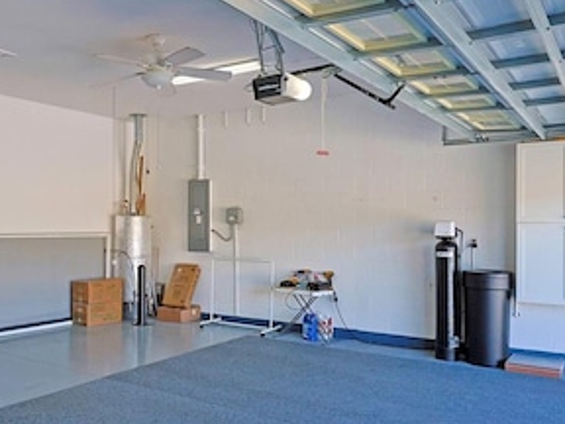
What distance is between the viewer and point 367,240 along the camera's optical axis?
733 centimetres

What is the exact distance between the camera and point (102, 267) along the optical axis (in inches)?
333

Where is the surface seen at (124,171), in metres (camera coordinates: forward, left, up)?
(8.86, 2.48, 0.62)

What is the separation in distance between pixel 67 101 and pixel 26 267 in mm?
2250

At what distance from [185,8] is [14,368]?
379cm

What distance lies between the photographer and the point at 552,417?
15.0ft

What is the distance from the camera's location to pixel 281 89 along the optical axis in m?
4.50

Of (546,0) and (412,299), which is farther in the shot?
(412,299)

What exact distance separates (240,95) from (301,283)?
245 centimetres

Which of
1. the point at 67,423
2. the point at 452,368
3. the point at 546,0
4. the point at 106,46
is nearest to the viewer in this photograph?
the point at 546,0

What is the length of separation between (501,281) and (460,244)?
73cm

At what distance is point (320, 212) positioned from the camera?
7.69 metres

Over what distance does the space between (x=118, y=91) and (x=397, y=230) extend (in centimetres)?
371

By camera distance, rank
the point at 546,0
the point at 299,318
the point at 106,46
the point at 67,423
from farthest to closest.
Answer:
the point at 299,318, the point at 106,46, the point at 67,423, the point at 546,0

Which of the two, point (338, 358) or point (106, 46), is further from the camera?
point (338, 358)

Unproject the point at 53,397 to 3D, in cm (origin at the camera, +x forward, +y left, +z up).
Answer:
(458, 189, -153)

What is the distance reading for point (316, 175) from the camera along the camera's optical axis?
772 centimetres

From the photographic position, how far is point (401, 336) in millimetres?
7084

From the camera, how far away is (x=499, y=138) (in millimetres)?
6494

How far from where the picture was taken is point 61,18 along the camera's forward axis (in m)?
4.38

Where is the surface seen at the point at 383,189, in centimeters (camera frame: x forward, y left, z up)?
(726, -117, 26)

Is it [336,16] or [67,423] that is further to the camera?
[67,423]

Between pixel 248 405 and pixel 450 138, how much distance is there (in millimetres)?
3891
